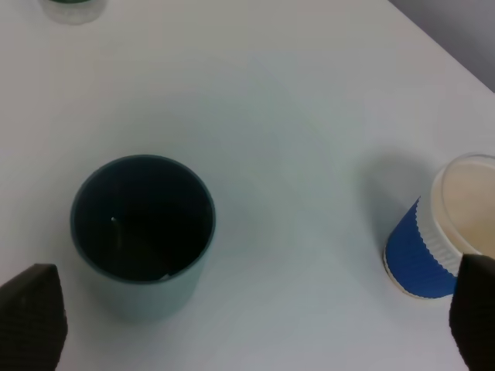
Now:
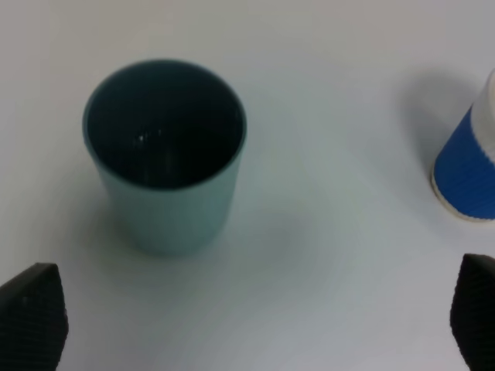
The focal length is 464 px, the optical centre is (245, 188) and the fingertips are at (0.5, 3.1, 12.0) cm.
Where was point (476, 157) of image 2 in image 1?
[419, 248]
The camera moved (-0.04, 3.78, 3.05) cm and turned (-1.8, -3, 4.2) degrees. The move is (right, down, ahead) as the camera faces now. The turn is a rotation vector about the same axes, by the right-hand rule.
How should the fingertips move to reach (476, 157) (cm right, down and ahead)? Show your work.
Same point in image 1: (419, 248)
Lens distortion: small
Without the rotation = (419, 248) rotated by (1.8, 3, -4.2) degrees = (450, 220)
Parallax in y = 220 - 157 = 63 px
Pixels from centre = 220 - 188 = 32 px
Depth = (focal length * move down - pixels from centre * move ahead) / parallax = (464 * 3.78 - 32 * 3.05) / 63 = (1753.92 - 97.6) / 63 = 1656.32 / 63 = 26.3 cm
Right of the camera: about 12.8 cm
Down from the camera: about -1.7 cm
Offset = (right, down, depth) - fingertips = (12.8, -1.7, 26.3) - (0.5, 3.1, 12.0) = (12.3, -4.8, 14.3) cm
Between the fingers? no
